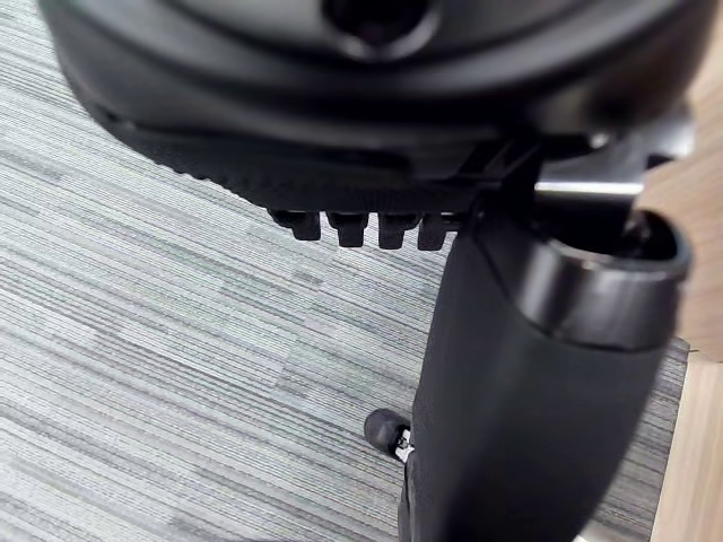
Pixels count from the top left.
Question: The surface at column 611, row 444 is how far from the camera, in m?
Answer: ~0.047 m

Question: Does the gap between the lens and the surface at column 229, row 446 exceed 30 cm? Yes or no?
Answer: yes

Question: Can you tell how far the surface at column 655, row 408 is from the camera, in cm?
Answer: ~52.3 cm

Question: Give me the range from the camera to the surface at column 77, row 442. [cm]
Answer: ~47.1 cm

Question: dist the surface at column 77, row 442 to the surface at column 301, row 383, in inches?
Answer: ~12.7 in

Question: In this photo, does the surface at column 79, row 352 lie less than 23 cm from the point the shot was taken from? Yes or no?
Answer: no

